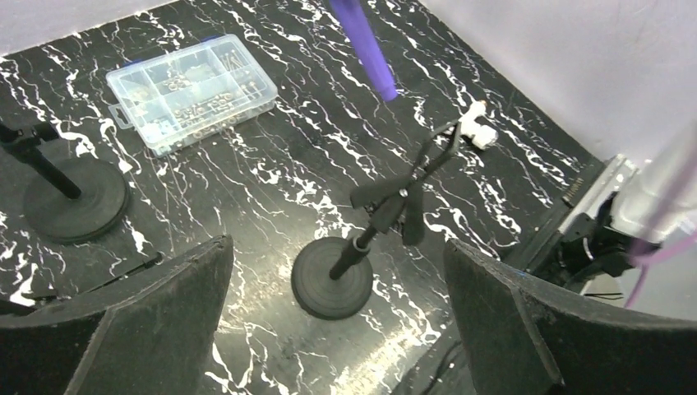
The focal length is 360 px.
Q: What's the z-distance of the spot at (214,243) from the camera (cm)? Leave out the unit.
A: 13
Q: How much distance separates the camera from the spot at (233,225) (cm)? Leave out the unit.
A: 48
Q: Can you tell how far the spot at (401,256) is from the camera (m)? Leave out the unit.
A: 0.51
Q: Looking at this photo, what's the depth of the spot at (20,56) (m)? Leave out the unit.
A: 0.52
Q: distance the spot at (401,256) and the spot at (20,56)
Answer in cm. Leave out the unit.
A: 63
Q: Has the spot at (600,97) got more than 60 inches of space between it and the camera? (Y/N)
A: N
